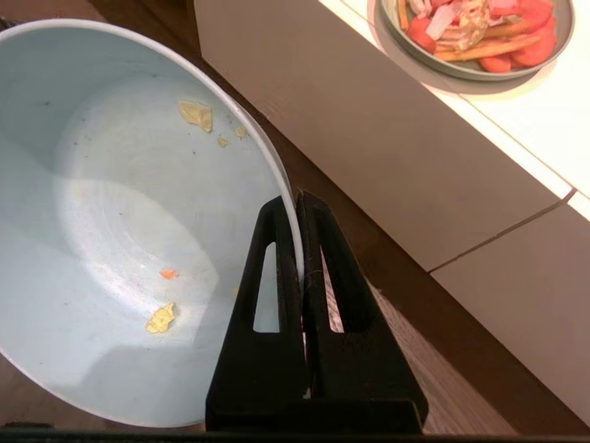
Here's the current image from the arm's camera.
* **the spot at pixel (471, 257) behind the spot at pixel (499, 139) (depth):** 5.7 inches
* **extra camera distance the spot at pixel (523, 339) compared to the spot at pixel (442, 43):** 7.4 inches
* **sensor-to-spot at pixel (561, 405) distance:** 28.6 inches
* **the spot at pixel (563, 240) depth value:** 16.5 inches
* **distance from the spot at pixel (499, 139) to the spot at pixel (442, 43):** 4.3 inches
* **the spot at pixel (539, 148) depth estimate:** 15.9 inches
* **distance between the spot at pixel (561, 405) and the spot at pixel (563, 240):** 18.5 inches
